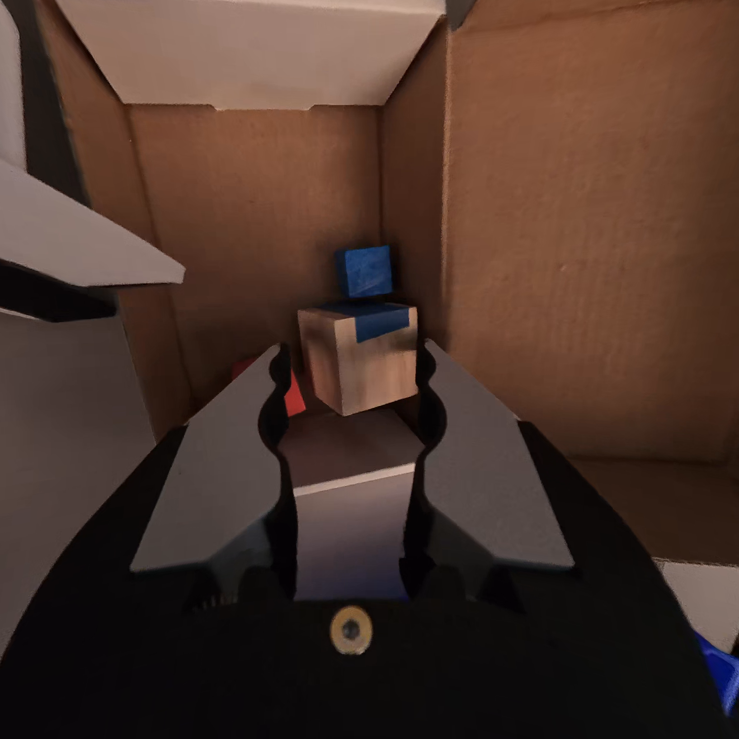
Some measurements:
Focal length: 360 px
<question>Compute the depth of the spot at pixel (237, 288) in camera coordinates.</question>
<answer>0.164m.</answer>
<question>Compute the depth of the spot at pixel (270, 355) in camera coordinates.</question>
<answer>0.120m.</answer>
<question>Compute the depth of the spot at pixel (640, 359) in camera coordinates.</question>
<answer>0.135m.</answer>
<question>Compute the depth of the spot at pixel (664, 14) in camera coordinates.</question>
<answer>0.105m.</answer>
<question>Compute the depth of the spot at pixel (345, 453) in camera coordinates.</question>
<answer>0.161m.</answer>
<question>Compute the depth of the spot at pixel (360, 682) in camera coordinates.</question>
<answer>0.044m.</answer>
